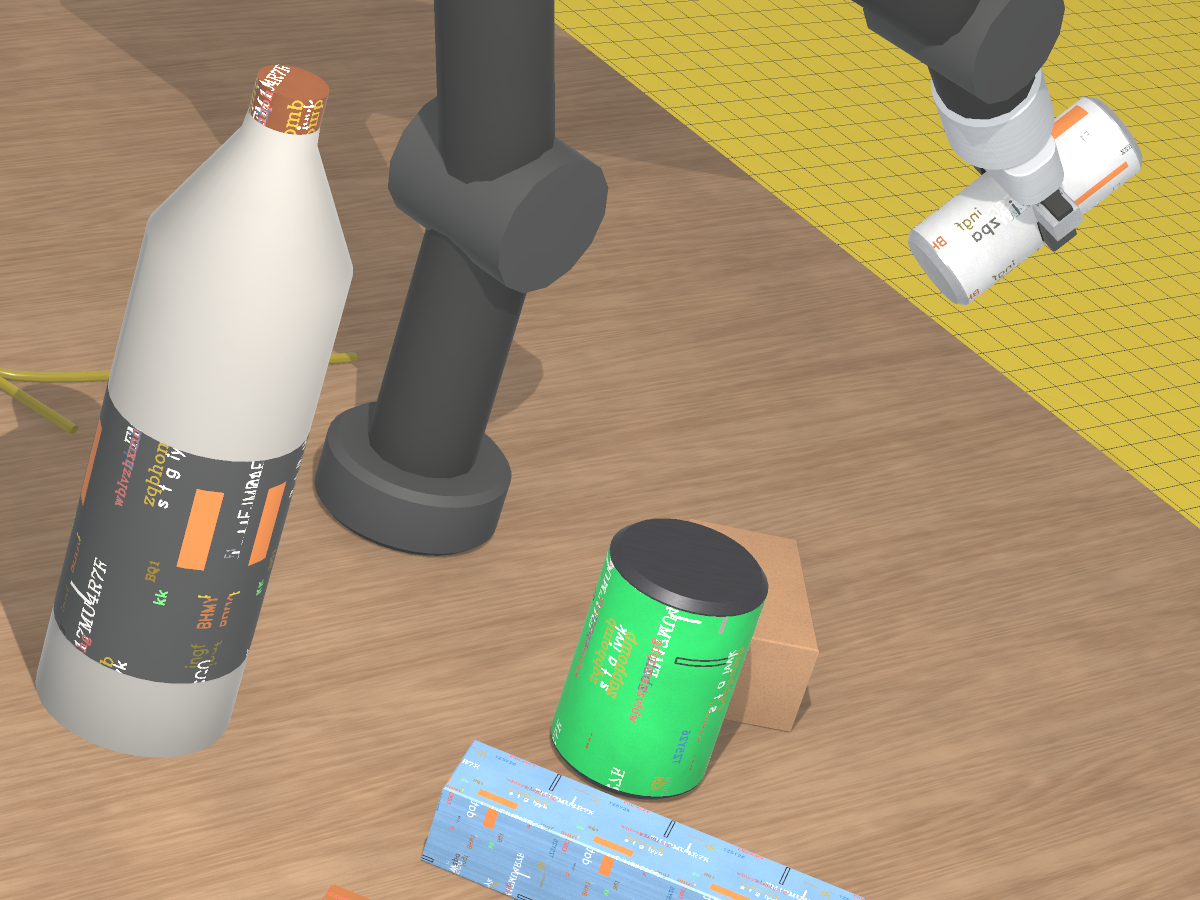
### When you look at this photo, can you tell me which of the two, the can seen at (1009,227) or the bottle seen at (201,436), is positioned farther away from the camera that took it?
The can

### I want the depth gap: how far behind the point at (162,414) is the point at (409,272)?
0.53 meters

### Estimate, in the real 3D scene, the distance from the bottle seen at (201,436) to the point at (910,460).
0.60 meters

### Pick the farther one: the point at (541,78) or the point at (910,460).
The point at (910,460)

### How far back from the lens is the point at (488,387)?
1.93 meters

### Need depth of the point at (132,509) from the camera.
1.68 meters

